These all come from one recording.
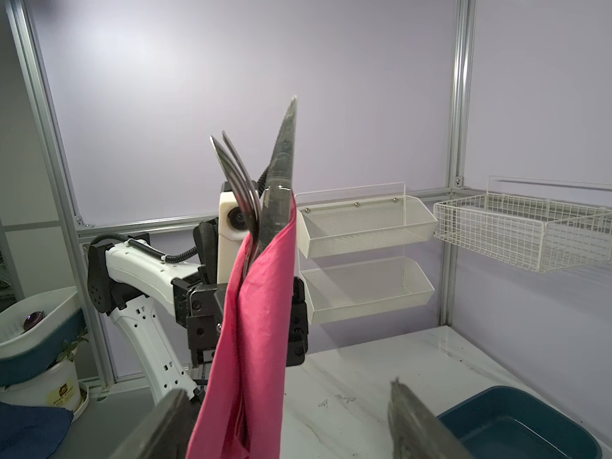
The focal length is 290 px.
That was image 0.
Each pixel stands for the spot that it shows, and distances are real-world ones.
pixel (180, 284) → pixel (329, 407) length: 479 mm
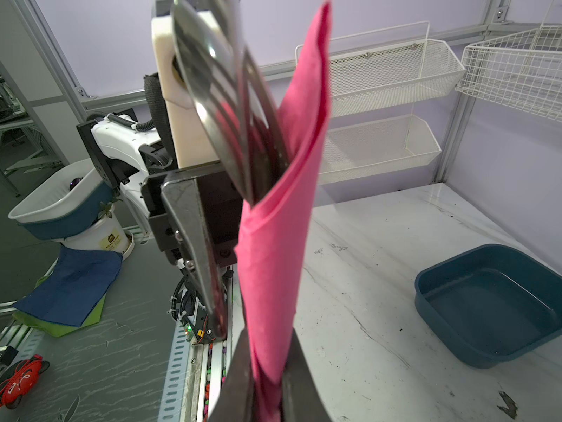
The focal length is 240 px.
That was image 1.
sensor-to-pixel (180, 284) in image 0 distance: 374 mm
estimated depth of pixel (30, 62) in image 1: 650 mm
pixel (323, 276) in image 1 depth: 593 mm
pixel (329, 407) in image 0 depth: 667 mm
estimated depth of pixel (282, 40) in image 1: 549 mm
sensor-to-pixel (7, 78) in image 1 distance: 665 mm
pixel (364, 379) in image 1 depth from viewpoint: 429 mm
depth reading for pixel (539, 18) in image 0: 651 mm
